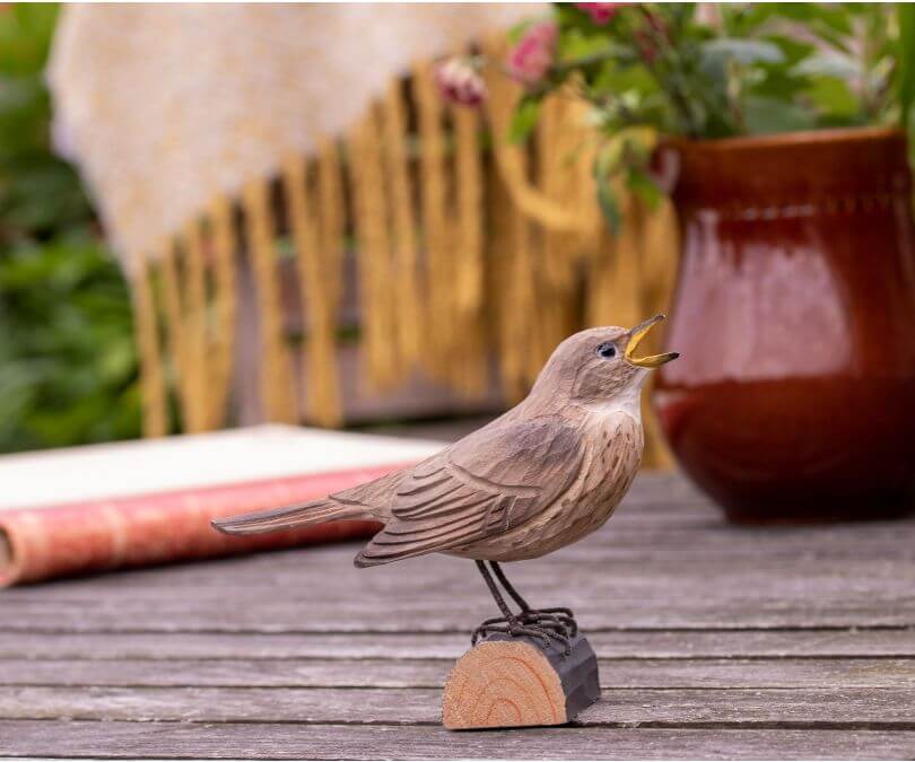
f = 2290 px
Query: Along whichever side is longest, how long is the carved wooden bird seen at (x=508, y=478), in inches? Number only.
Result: 6.3
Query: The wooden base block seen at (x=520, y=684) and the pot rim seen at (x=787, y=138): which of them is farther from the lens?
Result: pot rim
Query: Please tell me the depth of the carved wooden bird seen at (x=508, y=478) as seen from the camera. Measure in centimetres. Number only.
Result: 75.8
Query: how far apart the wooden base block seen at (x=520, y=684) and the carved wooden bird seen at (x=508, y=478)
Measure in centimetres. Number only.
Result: 6.9
